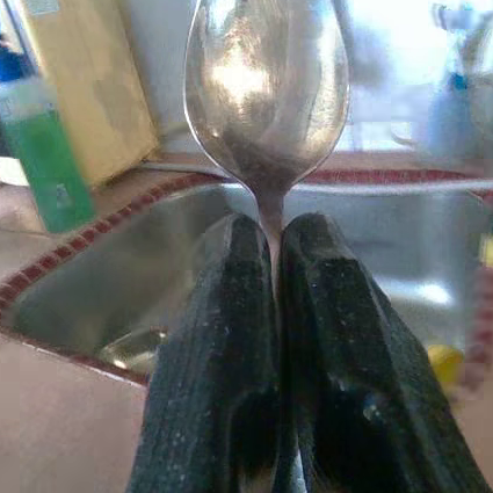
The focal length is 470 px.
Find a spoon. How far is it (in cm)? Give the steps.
Location: (267, 65)
Opposite edges: (186, 101), (347, 101)
Span in pixels = 347 - 186 = 161 px
Physical span ~ 4.1 cm
Distance from the camera = focal length * physical span / span in pixels = 470 * 4.1 / 161 = 12.0 cm
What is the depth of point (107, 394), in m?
0.28
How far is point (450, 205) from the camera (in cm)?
44.1
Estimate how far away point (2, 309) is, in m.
0.42
